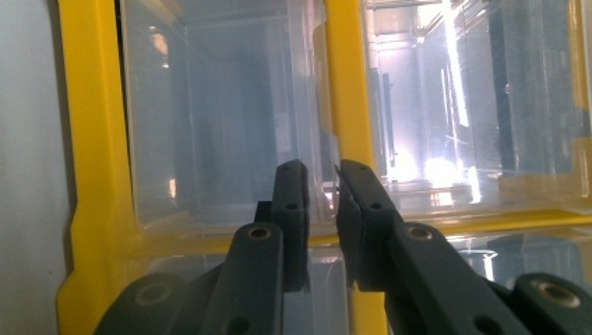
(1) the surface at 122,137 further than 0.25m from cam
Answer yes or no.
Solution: No
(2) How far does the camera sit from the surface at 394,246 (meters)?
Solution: Roughly 0.069m
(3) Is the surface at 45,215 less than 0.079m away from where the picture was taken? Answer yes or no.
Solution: No
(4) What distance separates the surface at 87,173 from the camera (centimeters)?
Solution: Roughly 11.1cm
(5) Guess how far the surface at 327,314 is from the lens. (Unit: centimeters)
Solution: Roughly 9.3cm
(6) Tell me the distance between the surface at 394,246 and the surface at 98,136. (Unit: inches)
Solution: Roughly 4.3in
